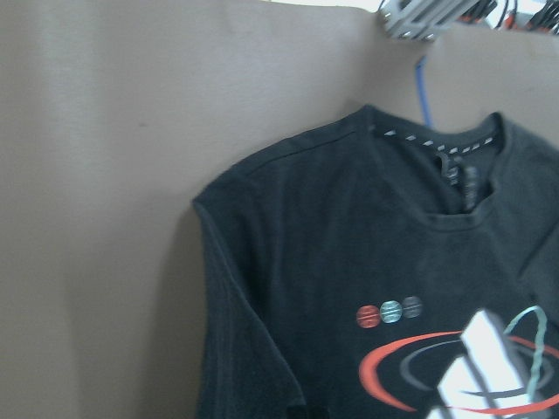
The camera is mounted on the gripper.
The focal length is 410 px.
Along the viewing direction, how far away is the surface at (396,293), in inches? about 13.9 inches
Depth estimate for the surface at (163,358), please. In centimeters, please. about 26.9 centimeters
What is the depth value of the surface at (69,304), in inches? about 10.0 inches
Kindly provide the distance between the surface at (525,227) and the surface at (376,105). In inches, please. about 8.3 inches
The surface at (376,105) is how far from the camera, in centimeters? about 39.4 centimeters
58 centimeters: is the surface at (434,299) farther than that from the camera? nope
